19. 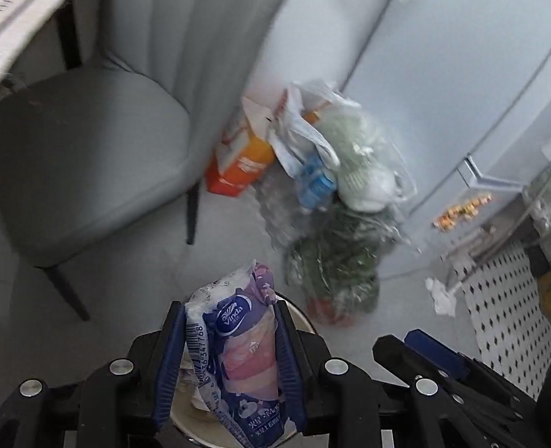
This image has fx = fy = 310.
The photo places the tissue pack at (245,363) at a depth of 102 millimeters.
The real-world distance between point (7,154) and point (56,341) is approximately 514 millimeters.
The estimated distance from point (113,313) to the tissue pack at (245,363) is 767 millimeters.
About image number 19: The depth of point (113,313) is 716 millimeters.
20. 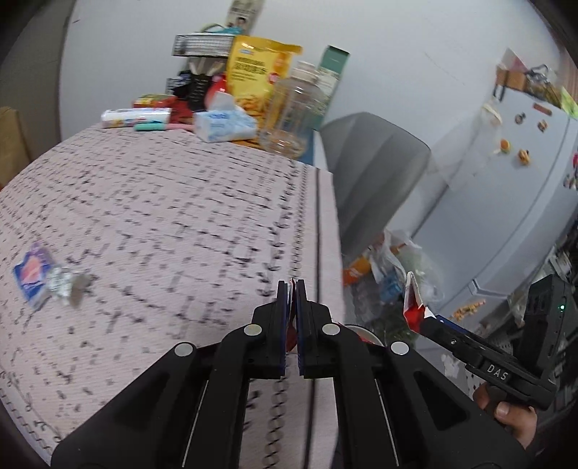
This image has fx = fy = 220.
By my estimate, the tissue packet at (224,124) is 437 millimeters from the camera.
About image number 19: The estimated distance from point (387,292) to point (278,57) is 896 millimeters.
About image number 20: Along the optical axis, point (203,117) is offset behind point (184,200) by 132 millimeters.
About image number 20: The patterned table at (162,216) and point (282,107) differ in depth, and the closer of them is the patterned table at (162,216).
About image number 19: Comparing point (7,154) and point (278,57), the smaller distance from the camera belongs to point (7,154).
